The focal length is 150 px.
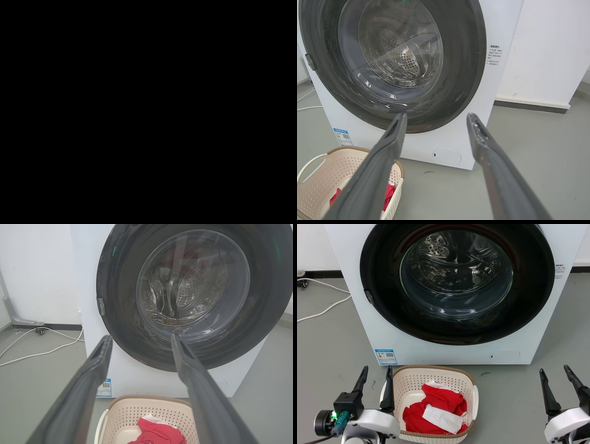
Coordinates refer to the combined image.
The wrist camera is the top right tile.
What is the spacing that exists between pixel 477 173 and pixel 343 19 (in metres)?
0.73

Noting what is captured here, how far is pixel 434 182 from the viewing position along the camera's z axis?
2.070 ft

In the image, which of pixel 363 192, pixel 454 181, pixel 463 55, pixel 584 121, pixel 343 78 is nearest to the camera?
pixel 363 192

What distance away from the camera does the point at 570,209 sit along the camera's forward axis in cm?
58.4

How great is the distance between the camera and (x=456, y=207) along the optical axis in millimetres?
556

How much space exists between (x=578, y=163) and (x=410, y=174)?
32.53 inches

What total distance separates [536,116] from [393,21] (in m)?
1.07

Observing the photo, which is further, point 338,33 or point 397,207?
point 397,207

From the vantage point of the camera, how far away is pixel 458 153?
0.61 meters

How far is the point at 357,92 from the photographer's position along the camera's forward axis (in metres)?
0.48

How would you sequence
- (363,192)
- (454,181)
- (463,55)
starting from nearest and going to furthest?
(363,192) < (463,55) < (454,181)

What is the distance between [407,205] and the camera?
546mm

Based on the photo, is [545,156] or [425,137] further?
[545,156]

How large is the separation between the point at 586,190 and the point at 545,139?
1.009 feet

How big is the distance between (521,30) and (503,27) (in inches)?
24.88

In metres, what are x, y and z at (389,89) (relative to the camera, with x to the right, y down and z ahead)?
(-0.178, -0.070, 0.494)

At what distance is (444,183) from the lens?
0.63m

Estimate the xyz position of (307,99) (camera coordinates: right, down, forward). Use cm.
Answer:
(-104.5, -8.3, 108.4)

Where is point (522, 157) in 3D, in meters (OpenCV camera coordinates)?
(0.394, 0.237, 0.785)

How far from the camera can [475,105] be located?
0.47m

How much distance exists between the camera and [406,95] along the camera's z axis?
0.48m

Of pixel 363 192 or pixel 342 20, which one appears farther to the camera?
pixel 342 20

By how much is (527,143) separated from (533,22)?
2.158 ft
